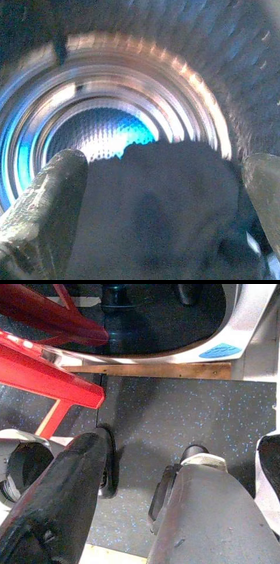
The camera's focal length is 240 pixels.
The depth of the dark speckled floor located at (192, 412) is 60 cm.
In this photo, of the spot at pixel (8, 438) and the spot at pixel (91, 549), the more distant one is the spot at pixel (91, 549).
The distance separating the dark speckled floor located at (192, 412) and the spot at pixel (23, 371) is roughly 39 cm.
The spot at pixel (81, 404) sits 62 cm from the camera.
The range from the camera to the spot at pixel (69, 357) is 76 cm.
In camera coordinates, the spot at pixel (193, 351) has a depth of 55 cm.
